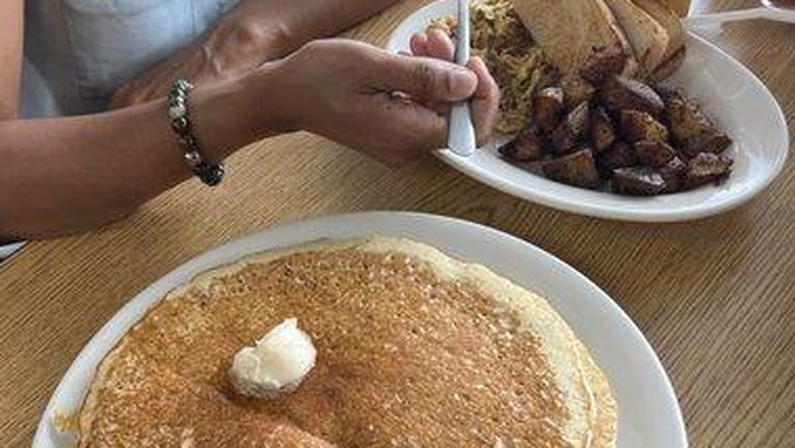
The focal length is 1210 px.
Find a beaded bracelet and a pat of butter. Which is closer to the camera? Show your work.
Beaded bracelet: pixel (187, 135), depth ≈ 64.6 cm
Pat of butter: pixel (273, 363), depth ≈ 54.6 cm
Compare the depths: 54.6 < 64.6
Closer to the camera: pat of butter
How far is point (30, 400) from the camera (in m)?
0.598
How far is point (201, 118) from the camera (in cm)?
64.4
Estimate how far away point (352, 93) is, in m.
0.623
